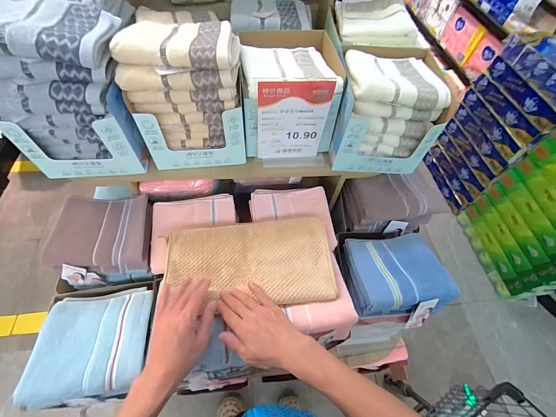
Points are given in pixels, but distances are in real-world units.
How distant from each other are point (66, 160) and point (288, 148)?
46.6 cm

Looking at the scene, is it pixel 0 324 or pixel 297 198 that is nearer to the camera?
pixel 297 198

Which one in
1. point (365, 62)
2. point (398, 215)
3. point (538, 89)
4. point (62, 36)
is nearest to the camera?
point (62, 36)

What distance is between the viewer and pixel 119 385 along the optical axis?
45.8cm

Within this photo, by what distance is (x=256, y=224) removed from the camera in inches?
23.23

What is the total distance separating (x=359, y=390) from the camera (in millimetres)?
361

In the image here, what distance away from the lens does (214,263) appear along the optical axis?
56.2cm

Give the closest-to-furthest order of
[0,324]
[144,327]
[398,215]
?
[144,327], [398,215], [0,324]

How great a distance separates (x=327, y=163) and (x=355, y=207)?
145 mm

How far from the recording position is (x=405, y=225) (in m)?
0.669

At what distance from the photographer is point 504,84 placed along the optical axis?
57.68 inches

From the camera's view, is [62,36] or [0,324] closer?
[62,36]

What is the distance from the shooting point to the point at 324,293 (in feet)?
1.724

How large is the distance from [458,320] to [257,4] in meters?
1.844

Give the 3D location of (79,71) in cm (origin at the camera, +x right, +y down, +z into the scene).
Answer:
(-31.3, -21.6, 42.5)

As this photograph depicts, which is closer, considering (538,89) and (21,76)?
(21,76)

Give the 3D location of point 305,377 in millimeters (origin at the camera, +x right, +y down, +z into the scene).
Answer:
(40, 244, 389)

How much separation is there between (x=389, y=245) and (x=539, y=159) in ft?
4.153

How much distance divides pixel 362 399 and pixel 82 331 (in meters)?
0.507

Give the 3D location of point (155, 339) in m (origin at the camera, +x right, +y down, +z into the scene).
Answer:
(-0.190, 0.204, 0.421)

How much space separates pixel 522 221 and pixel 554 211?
17.2cm

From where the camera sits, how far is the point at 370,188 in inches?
25.59

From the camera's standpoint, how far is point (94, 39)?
1.360 feet
